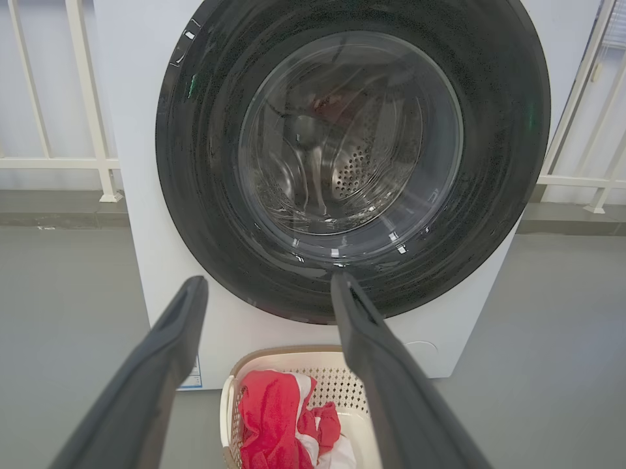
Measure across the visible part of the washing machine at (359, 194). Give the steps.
True size: about 49.6 cm
Edge pixels: (126, 194), (529, 194)
Apparent size = 529 - 126 = 403 px
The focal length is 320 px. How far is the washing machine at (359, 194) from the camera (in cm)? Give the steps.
Distance = focal length * true size / apparent size = 320 * 49.6 / 403 = 39.4 cm
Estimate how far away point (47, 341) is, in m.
0.672
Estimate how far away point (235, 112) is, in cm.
36.2
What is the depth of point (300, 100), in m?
0.389
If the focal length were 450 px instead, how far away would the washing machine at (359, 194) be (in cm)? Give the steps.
Distance = focal length * true size / apparent size = 450 * 49.6 / 403 = 55.4 cm
